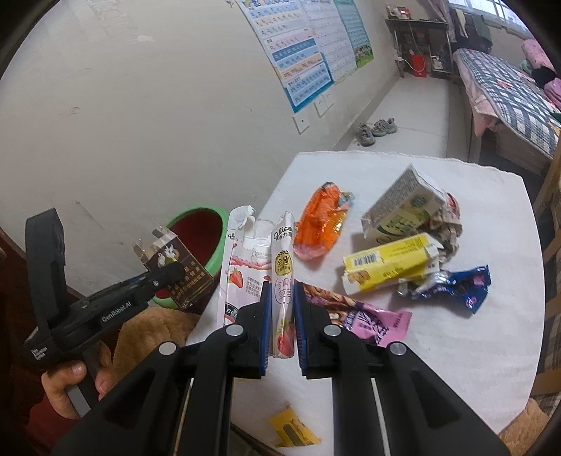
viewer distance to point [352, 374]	54 mm.
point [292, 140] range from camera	858 mm.
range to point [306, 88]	808 mm.
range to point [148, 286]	150 mm.
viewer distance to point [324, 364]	64 mm.
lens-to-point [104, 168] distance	395 mm.
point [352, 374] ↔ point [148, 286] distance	163 mm.
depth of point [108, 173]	408 mm.
